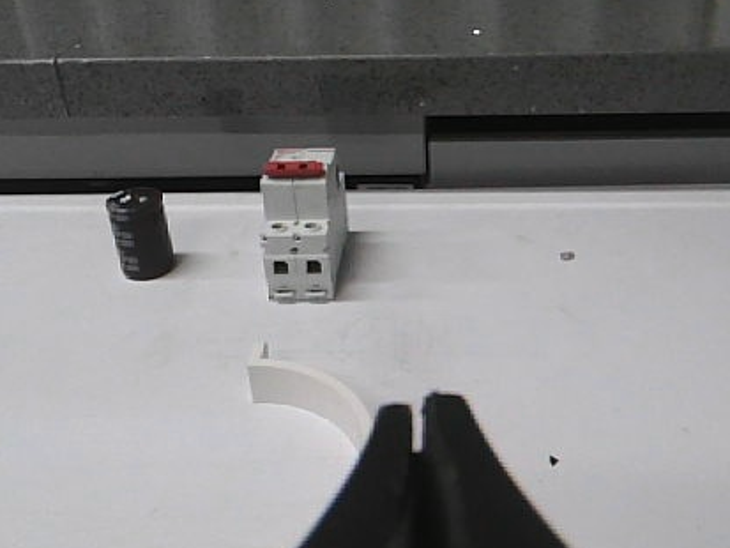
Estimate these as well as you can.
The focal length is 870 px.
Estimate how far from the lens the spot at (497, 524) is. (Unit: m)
0.083
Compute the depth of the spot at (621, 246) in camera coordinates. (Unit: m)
0.504
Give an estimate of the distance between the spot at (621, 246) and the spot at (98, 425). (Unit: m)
0.299
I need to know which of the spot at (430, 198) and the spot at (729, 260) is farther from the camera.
spot at (430, 198)
